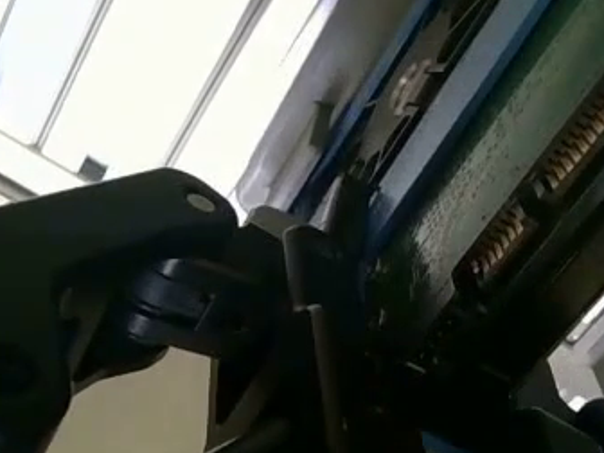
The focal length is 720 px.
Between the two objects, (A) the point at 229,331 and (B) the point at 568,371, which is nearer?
(A) the point at 229,331

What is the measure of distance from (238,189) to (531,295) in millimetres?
160

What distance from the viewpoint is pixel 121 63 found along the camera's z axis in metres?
0.239

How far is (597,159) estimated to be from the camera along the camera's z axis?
9.1 centimetres

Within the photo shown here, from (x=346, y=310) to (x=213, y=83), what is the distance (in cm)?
14.7

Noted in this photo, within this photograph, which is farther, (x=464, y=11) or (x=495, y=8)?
(x=464, y=11)

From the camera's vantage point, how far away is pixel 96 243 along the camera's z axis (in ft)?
0.310

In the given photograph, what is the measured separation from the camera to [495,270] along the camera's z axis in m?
0.099

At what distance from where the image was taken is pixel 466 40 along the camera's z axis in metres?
0.140

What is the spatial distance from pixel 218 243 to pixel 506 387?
0.163ft

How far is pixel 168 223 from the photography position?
104mm

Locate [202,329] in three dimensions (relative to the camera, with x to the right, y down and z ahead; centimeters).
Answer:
(-1.5, 1.6, 10.8)

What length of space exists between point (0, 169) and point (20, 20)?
5.5 cm

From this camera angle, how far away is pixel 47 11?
0.771ft

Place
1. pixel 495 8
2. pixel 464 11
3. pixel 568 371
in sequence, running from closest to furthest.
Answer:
pixel 495 8 < pixel 464 11 < pixel 568 371

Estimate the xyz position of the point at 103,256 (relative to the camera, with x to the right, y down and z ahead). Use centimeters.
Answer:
(-2.5, 0.4, 9.4)

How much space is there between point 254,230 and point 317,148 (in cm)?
10.5

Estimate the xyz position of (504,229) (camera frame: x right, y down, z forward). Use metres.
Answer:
(0.029, 0.000, 0.099)

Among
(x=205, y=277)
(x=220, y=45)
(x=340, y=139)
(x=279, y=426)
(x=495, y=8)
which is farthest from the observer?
(x=220, y=45)

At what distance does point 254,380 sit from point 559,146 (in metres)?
0.054

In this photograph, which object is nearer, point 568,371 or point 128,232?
point 128,232

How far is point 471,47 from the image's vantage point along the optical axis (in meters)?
0.130

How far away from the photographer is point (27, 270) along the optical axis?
85 millimetres
